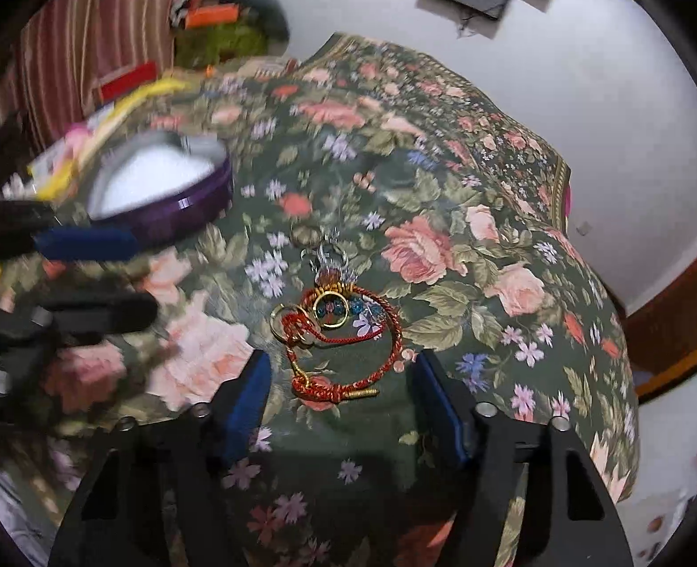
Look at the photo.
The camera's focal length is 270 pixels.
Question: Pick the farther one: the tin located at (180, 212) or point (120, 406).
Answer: The tin located at (180, 212) is deeper.

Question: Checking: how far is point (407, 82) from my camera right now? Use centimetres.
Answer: Somewhere near 53.6 cm.

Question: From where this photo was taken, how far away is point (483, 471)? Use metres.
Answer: Around 0.049 m.

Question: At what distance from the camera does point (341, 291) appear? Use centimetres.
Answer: About 15.0 cm.

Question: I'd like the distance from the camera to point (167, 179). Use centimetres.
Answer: It's roughly 13.4 cm from the lens.

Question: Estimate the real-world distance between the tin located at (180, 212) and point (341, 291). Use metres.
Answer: About 0.104 m.

